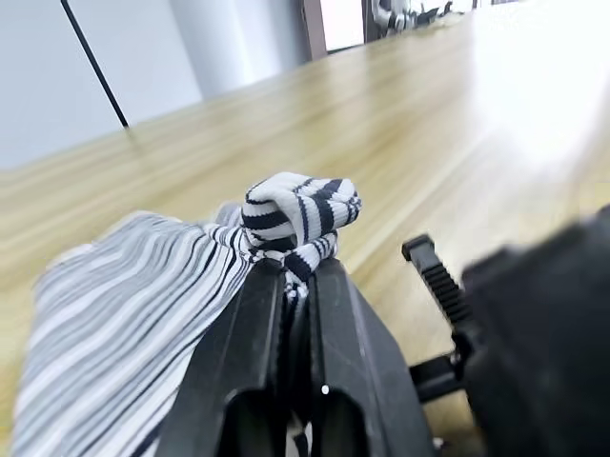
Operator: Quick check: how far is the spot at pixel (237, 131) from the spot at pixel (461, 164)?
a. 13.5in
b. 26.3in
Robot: a
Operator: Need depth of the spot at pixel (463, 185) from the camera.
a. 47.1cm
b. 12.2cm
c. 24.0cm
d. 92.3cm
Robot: c
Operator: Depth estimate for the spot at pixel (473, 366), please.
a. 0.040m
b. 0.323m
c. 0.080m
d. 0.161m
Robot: c
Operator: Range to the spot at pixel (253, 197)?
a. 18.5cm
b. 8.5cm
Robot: b
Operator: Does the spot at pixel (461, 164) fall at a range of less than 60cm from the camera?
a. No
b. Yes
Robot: b
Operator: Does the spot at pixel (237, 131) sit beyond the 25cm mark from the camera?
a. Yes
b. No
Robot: a
